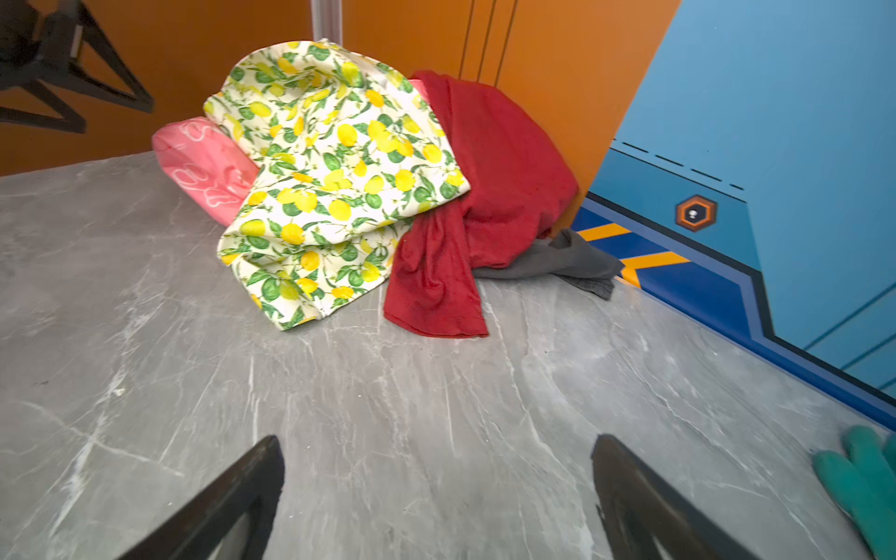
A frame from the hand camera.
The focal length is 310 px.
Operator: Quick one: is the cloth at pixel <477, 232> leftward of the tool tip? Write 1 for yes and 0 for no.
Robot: 0
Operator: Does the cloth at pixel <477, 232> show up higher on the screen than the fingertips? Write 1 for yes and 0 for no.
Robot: 1
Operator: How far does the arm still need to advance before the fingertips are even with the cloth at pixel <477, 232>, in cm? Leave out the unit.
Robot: 29.9
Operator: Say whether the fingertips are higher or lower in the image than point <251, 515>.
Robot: higher
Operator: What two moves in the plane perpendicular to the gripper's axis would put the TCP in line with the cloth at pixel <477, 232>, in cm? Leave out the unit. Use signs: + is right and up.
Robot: 5.2, -4.5
